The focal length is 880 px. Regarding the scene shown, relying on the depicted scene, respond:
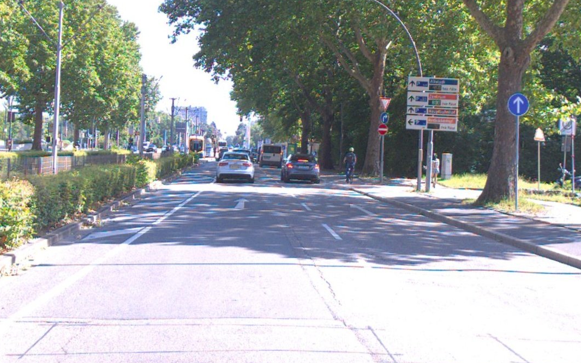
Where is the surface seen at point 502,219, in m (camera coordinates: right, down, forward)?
(5.54, 0.96, 23.31)

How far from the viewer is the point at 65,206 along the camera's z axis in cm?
1664

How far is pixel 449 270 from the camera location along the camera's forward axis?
1330 centimetres

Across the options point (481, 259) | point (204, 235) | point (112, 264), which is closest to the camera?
point (112, 264)

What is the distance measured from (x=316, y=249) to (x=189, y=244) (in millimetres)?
2211

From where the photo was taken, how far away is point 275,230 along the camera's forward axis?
18.4m

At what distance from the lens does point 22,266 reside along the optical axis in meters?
11.9

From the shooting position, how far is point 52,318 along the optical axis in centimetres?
851

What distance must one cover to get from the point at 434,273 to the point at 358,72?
4907 cm

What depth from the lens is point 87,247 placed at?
14.7 meters

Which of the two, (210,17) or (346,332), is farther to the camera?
(210,17)

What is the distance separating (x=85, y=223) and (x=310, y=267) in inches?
285

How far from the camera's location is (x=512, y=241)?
17.9 m

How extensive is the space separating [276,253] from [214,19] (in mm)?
36482

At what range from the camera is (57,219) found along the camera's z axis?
1584 cm

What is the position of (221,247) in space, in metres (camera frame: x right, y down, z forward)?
(-1.16, 1.06, 14.78)

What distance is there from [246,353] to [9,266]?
5422 mm

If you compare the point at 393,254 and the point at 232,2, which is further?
the point at 232,2

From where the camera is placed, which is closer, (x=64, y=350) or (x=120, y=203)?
(x=64, y=350)

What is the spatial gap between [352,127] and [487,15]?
39751 mm

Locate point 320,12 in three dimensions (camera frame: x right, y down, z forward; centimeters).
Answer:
(178, -953, 5199)

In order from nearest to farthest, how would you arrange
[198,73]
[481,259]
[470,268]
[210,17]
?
[470,268] < [481,259] < [210,17] < [198,73]

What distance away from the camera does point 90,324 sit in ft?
26.8
